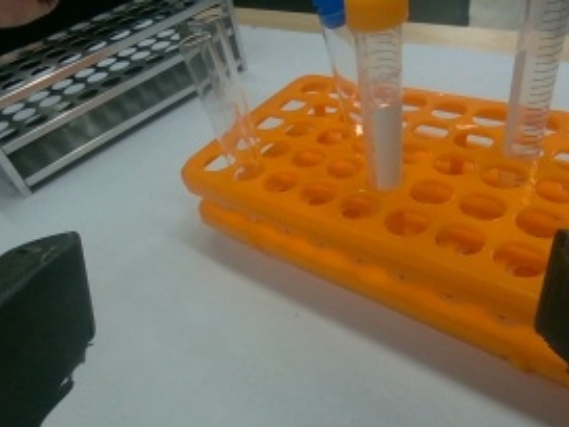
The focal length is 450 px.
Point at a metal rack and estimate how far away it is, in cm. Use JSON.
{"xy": [46, 101], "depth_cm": 34.8}
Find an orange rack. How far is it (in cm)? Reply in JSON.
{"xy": [436, 244], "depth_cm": 17.4}
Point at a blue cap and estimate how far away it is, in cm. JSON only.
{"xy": [334, 21], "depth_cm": 18.5}
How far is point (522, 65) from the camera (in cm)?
18.2
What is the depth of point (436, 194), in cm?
20.0
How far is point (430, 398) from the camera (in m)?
0.181
